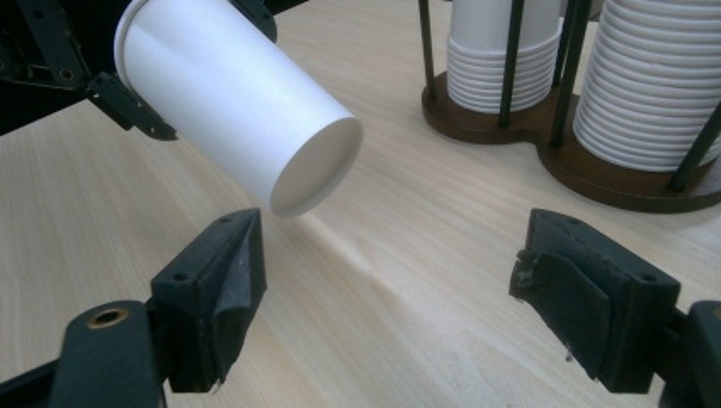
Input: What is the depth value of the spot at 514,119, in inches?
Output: 9.9
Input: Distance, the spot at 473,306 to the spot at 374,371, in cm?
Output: 5.5
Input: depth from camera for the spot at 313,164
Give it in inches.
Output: 5.8
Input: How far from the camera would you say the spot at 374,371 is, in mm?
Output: 163
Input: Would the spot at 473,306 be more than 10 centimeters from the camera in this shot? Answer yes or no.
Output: yes
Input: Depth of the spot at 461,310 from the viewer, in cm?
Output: 17.5
